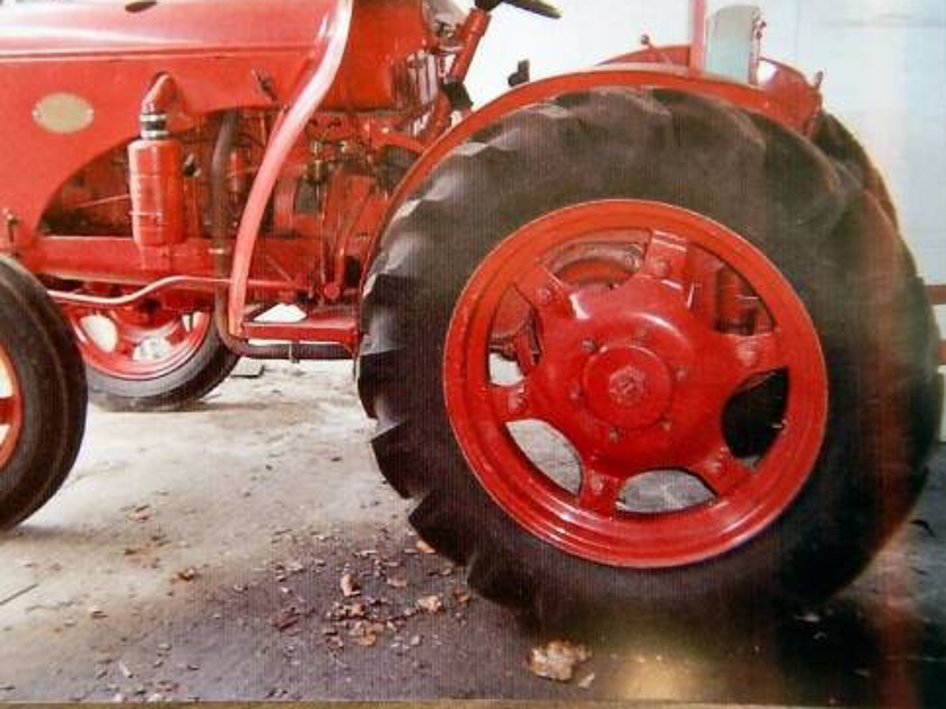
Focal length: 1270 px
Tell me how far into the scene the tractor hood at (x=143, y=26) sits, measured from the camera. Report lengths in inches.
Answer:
~131.8 inches
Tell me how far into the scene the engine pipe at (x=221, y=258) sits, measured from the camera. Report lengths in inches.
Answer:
~135.2 inches
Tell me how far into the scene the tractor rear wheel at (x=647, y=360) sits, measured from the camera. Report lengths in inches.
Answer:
~105.6 inches
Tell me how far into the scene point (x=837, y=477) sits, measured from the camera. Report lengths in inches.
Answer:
~101.8 inches
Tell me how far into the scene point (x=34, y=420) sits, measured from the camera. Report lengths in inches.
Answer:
~118.9 inches
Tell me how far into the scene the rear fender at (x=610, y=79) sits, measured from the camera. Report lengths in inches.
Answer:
~106.3 inches
